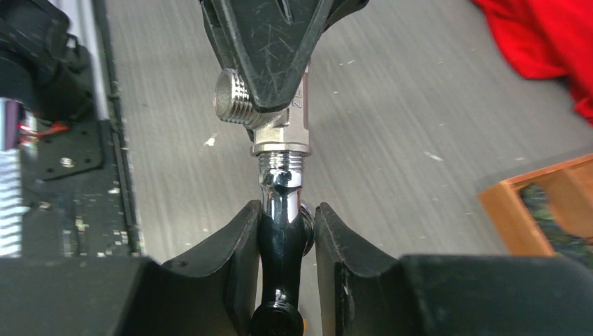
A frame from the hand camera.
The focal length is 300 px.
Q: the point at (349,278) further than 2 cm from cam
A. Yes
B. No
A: A
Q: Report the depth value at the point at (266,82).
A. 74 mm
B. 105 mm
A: B
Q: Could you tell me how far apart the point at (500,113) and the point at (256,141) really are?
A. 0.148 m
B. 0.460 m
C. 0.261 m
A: B
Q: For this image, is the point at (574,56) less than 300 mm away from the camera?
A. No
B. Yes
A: A
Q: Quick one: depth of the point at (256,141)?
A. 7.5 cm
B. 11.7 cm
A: B
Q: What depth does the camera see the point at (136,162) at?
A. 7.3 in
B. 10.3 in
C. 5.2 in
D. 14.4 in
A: D
